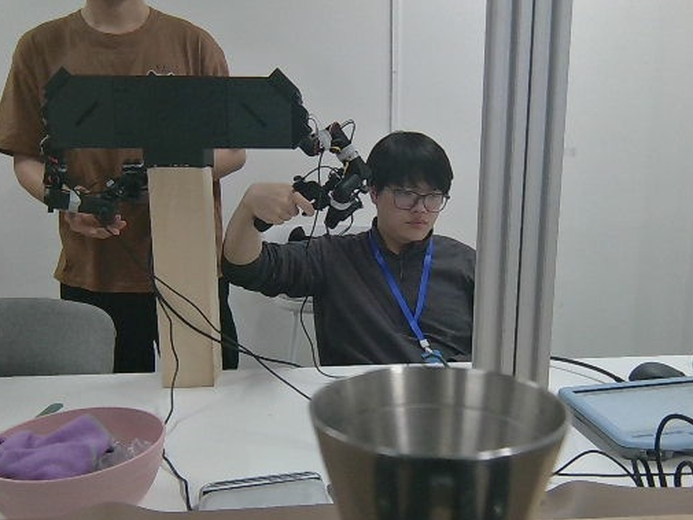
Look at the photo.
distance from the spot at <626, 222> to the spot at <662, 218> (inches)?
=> 5.8 inches
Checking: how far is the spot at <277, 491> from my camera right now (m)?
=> 0.731 metres
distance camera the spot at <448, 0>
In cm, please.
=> 233.2 centimetres
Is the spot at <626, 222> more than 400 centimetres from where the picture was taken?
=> Nope
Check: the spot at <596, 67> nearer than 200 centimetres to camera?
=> Nope
